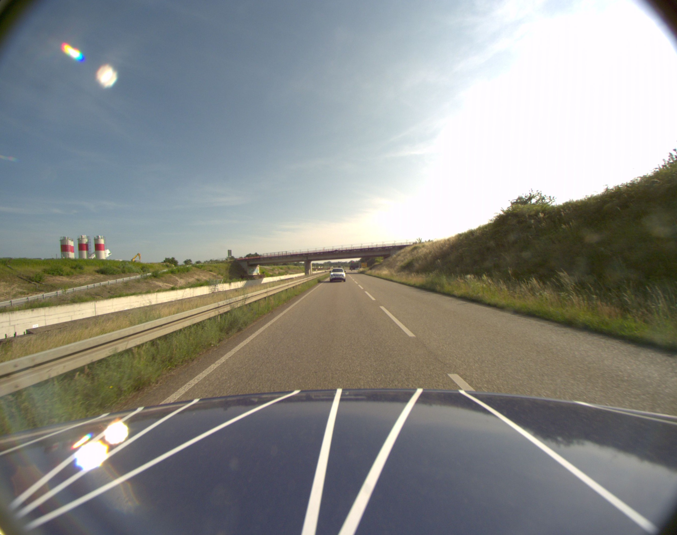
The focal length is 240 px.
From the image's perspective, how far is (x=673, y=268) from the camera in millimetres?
7367

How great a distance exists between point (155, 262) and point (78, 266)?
24.6 meters

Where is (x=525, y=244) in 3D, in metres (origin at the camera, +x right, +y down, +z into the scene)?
(12.94, -1.77, 16.52)

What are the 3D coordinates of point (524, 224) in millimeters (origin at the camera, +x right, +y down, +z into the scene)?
(14161, -3529, 18265)

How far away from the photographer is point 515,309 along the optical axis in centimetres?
785

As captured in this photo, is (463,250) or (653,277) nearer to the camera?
(653,277)

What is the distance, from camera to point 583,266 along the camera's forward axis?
10.1 metres

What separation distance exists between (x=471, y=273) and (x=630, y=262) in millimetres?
9198

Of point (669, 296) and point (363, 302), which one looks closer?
point (669, 296)

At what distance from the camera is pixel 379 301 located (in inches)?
462

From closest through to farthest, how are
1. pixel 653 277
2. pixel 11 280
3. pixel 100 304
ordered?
pixel 653 277, pixel 100 304, pixel 11 280

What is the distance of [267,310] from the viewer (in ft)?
28.2

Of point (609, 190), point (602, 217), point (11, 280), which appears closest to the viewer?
point (602, 217)

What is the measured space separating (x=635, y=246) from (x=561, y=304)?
5.52 meters

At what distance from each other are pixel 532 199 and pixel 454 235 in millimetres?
10136

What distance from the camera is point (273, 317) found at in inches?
329

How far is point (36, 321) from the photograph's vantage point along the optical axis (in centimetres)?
2435

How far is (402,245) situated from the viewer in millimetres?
65452

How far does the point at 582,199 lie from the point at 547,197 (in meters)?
19.0

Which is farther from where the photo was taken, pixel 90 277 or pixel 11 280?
pixel 90 277

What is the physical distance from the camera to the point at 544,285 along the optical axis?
36.0ft

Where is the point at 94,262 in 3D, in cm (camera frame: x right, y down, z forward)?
(-5742, -184, 5555)

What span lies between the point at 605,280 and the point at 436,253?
22.2 metres
